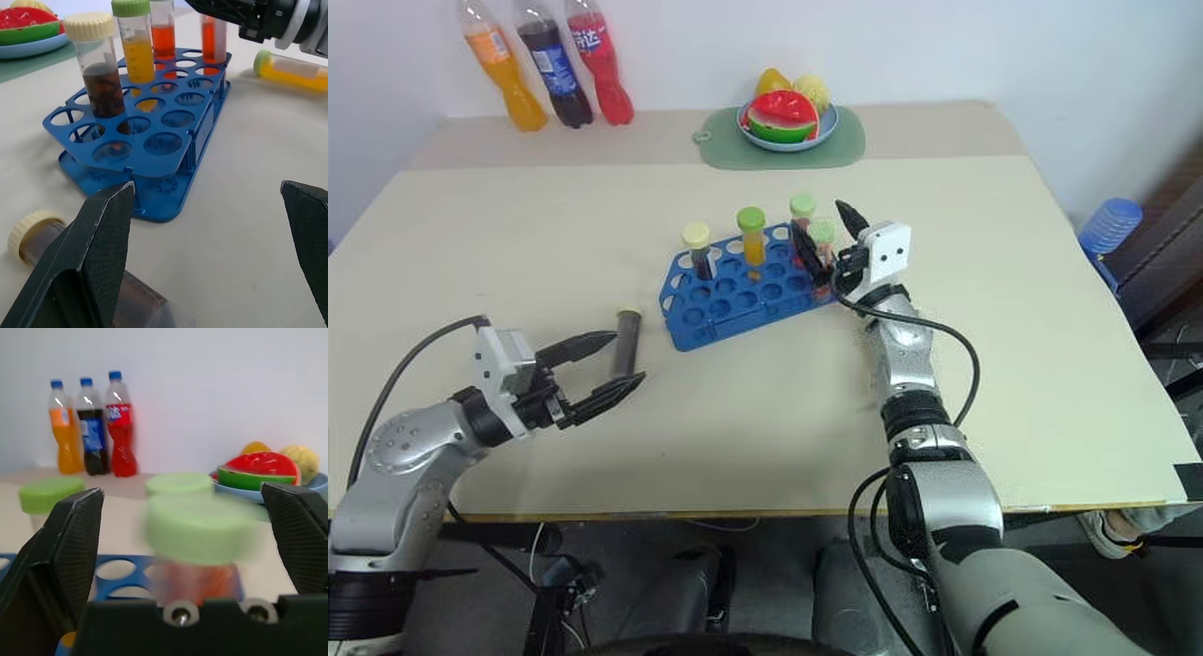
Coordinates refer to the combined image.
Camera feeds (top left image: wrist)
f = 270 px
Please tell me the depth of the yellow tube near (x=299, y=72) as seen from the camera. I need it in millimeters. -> approx. 335 millimeters
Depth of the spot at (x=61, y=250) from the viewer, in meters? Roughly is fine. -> approx. 0.06 meters
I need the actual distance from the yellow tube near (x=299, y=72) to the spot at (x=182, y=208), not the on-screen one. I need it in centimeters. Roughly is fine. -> approx. 26 centimeters
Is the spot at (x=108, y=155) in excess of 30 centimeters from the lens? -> no
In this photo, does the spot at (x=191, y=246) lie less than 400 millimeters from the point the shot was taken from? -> yes
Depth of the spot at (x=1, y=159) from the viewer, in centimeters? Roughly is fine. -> approx. 28 centimeters
